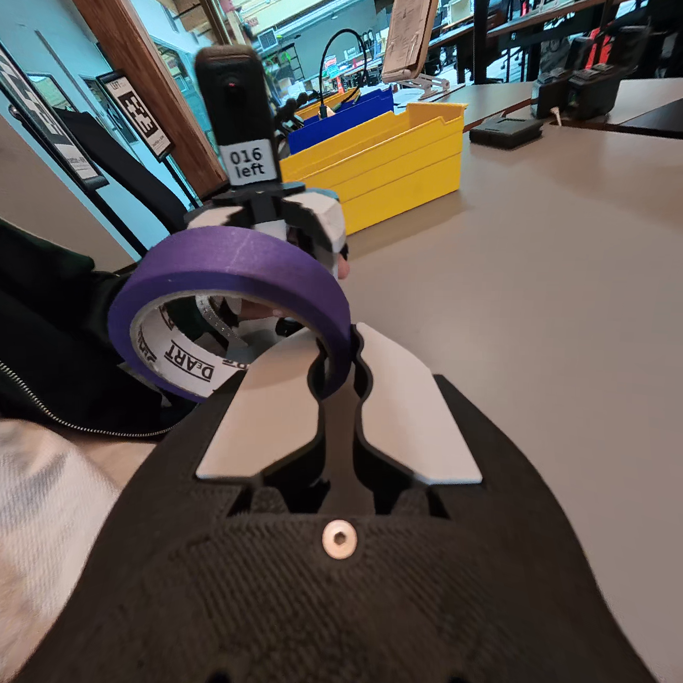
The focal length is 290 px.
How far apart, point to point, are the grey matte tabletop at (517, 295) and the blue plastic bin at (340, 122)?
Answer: ~28.0 inches
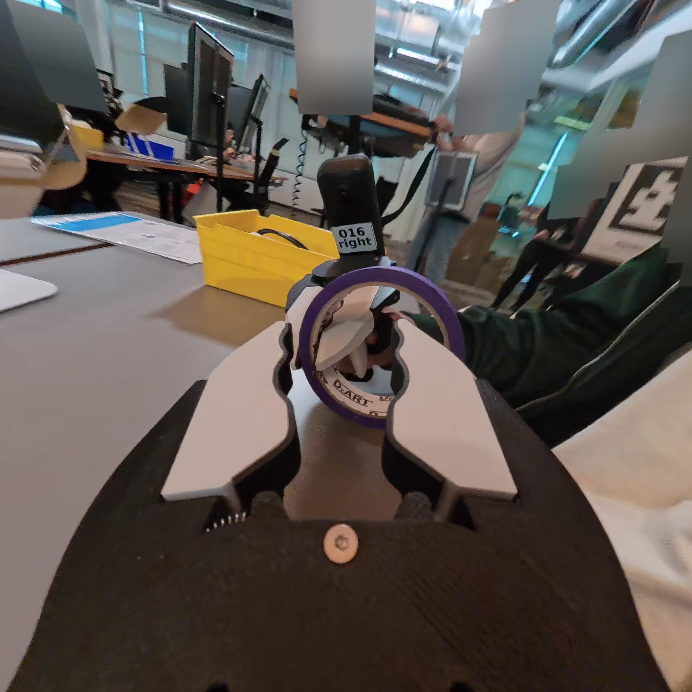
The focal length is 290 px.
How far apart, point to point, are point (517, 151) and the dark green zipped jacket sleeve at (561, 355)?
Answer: ~236.3 inches
